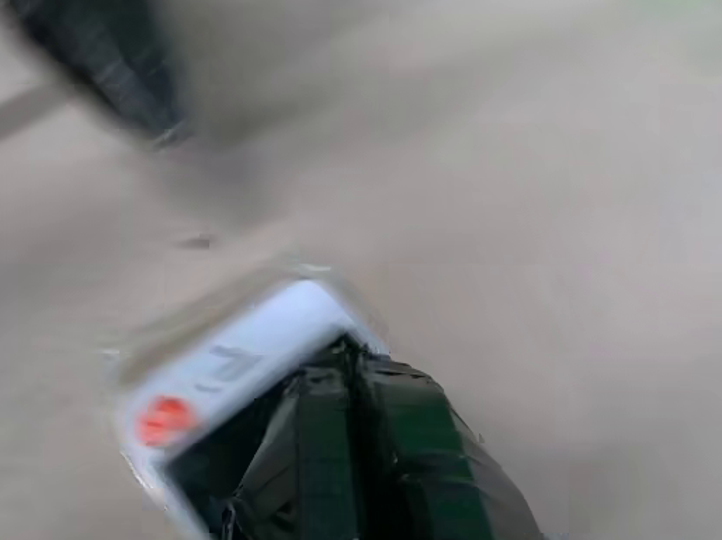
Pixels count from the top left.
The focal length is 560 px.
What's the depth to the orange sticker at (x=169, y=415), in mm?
About 121 mm.
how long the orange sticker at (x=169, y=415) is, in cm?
About 1.3 cm.
